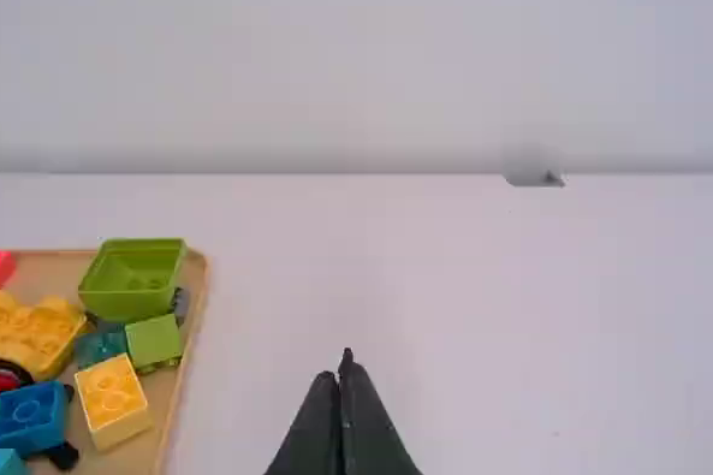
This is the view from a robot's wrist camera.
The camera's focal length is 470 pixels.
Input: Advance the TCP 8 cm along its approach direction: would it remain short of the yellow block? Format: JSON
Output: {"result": true}
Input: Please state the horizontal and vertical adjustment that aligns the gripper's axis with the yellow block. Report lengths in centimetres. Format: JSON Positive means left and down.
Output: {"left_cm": 13.5, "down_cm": 14.3}
